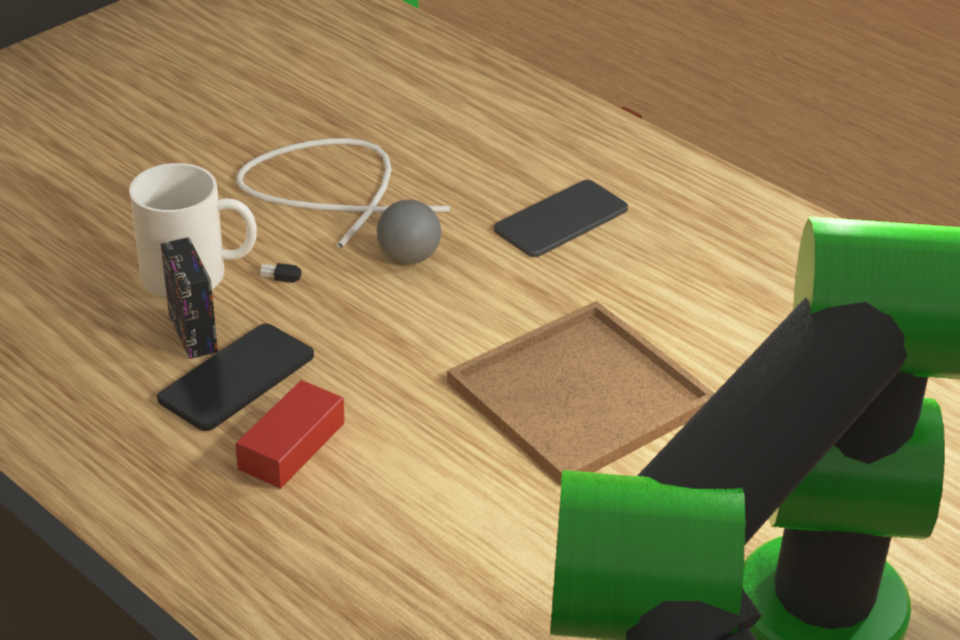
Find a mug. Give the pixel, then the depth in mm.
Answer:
[182, 223], 1659 mm

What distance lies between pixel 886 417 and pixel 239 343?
67.9cm

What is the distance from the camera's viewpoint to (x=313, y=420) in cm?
152.8

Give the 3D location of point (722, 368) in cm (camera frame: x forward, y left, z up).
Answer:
(164.9, -23.4, -4.7)

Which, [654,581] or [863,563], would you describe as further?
[863,563]

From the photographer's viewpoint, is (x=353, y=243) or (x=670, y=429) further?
(x=353, y=243)

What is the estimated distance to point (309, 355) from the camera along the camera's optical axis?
5.375ft

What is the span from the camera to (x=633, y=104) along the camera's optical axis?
3703 mm

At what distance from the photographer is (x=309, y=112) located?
199.4 cm

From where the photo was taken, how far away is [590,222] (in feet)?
5.97

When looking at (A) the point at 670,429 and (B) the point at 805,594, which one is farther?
(A) the point at 670,429

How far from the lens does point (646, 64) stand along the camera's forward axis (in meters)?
3.84

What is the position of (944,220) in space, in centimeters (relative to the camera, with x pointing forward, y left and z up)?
(338.7, -92.1, 19.7)

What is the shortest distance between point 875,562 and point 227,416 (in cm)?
60.4

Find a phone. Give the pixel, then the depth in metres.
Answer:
[560,218], 1.824 metres

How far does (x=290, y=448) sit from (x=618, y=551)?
518 millimetres

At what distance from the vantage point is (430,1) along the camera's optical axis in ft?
13.27

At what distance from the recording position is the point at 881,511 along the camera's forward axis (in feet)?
4.09

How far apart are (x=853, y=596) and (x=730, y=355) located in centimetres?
38.5
